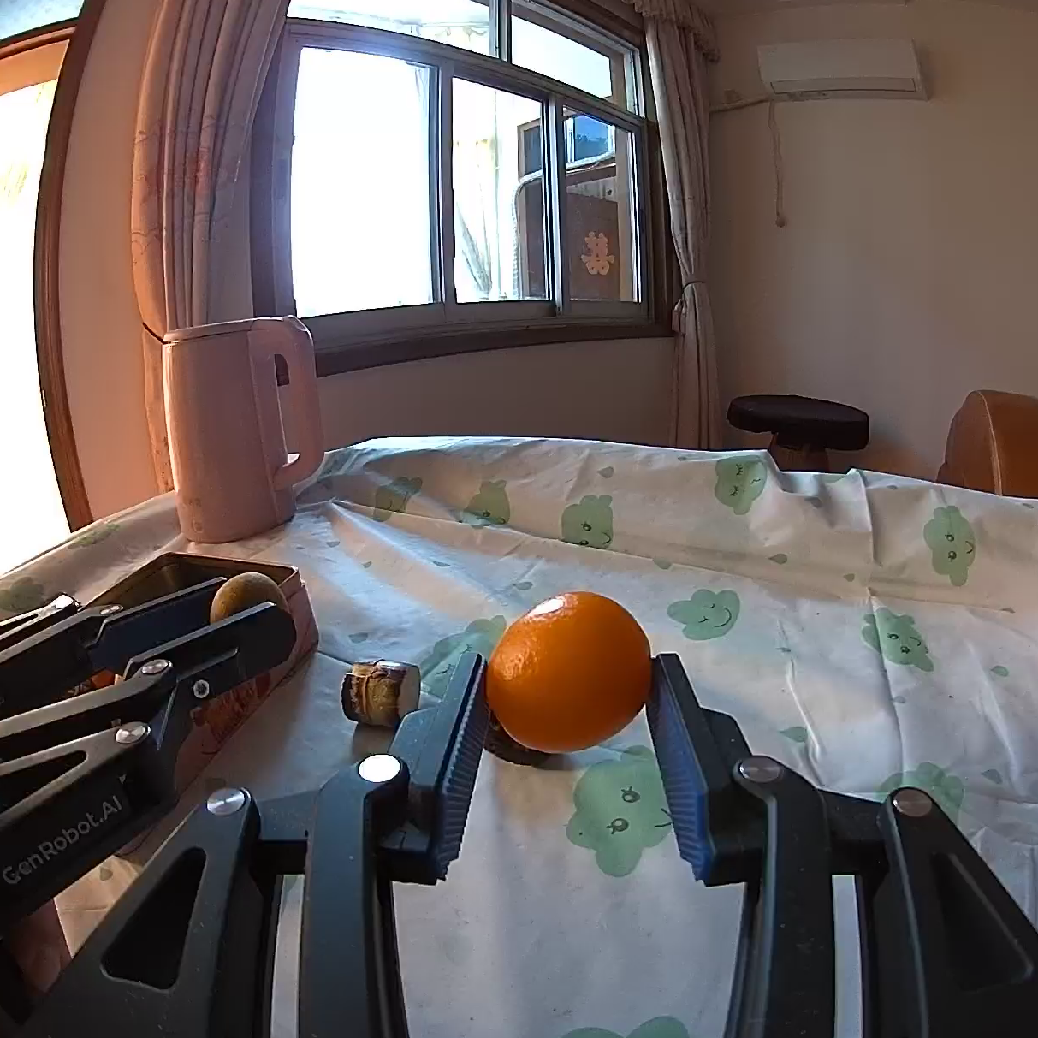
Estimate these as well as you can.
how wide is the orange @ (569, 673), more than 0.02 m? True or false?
true
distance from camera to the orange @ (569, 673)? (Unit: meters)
It's about 0.107 m away.
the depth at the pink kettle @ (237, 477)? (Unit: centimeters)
Roughly 43.9 cm.
